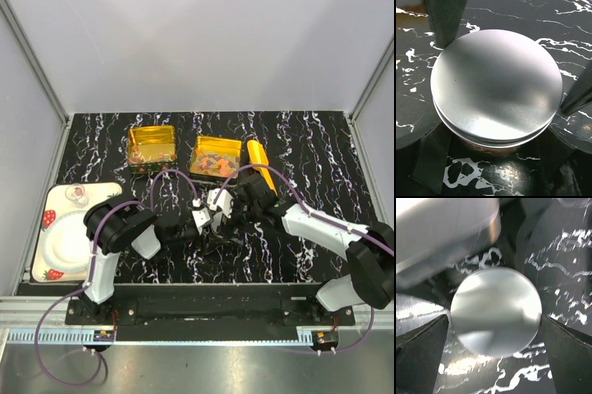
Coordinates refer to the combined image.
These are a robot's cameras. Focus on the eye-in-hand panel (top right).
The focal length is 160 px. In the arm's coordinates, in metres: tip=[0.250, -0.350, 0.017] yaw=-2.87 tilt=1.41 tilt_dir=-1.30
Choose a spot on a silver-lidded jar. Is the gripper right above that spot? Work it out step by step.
Silver-lidded jar: at (492, 102)
Where the gripper would land: (495, 120)
Gap right in the image ≈ -0.002 m
Gap up in the image ≈ -0.016 m (measured parallel to the ground, though from here the point appears above the landing spot)
Image right, in the arm's axes = (cos(yaw), sin(yaw)) = (cos(-2.87), sin(-2.87)) = (-0.963, -0.268)
Image up, in the arm's axes = (-sin(yaw), cos(yaw)) = (0.268, -0.963)
Move = gap right × image right + gap up × image up = -0.002 × (-0.963, -0.268) + (-0.016) × (0.268, -0.963) = (-0.002, 0.016) m
Goal = tip + move = (0.250, -0.350) + (-0.002, 0.016) = (0.248, -0.334) m
Distance to move = √((-0.002)² + 0.016²) = 0.016 m
Lined up (within 0.02 m)? 0.016 < 0.02, so yes
